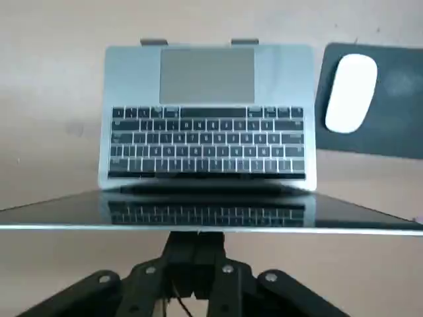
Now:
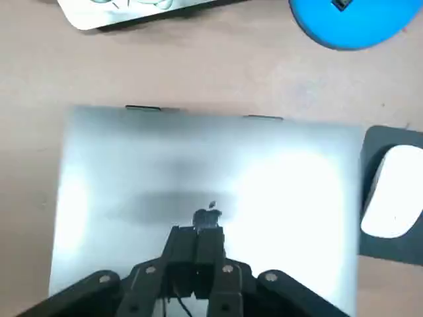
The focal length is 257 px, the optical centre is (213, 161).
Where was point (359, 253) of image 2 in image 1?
[327, 149]
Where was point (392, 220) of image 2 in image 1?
[348, 114]
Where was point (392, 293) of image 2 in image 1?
[355, 180]
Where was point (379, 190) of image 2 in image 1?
[334, 94]
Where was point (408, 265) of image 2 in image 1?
[366, 156]
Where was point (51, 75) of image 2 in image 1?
[82, 25]
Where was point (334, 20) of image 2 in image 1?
out of view
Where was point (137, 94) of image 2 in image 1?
[148, 34]
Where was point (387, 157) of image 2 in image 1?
[340, 64]
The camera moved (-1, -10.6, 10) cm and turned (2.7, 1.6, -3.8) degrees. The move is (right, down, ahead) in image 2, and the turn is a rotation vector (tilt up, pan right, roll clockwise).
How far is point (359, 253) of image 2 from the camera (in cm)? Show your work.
In image 1: (327, 149)
Lens distortion: small
With the camera's turn undone = (327, 149) rotated by (-2.7, -1.6, 3.8) degrees = (319, 168)
Shift in y = 168 - 253 = -85 px
Pixels from centre = 168 - 161 = 7 px
Depth = (focal length · move down - pixels from centre · move ahead) / shift = (257 · (-10.6) - 7 · 10) / (-85) = (-2724.2 - 70) / (-85) = -2794.2 / (-85) = 32.9 cm
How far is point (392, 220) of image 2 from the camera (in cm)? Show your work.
In image 1: (348, 114)
Lens distortion: small
With the camera's turn undone = (348, 114) rotated by (-2.7, -1.6, 3.8) degrees = (340, 136)
Shift in y = 136 - 220 = -84 px
Pixels from centre = 136 - 161 = -25 px
Depth = (focal length · move down - pixels from centre · move ahead) / shift = (257 · (-10.6) - (-25) · 10) / (-84) = (-2724.2 - (-250)) / (-84) = -2474.2 / (-84) = 29.5 cm
